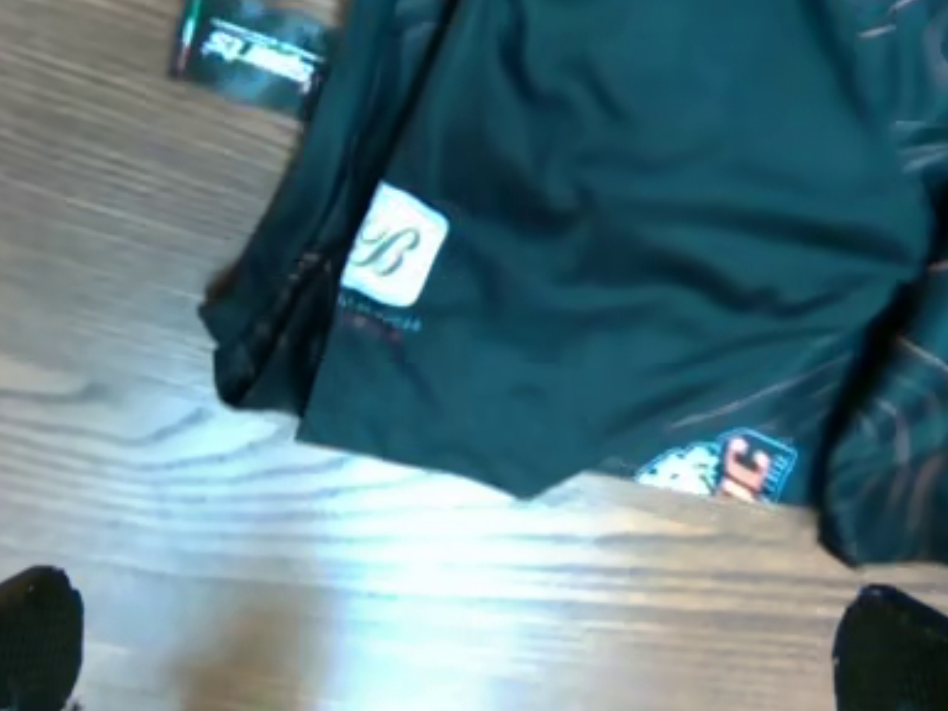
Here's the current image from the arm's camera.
Query: Are the parallel jaws to the left of the black woven label near (250, 48)? Yes or no?
Result: no
Query: in this photo, which way does the white label near (403, 228) have to slide to end up at the black woven label near (250, 48): right or left?
Result: left
Query: For the black woven label near (250, 48) to reach the white label near (403, 228), which vertical direction in the image does it need to move?
Result: down
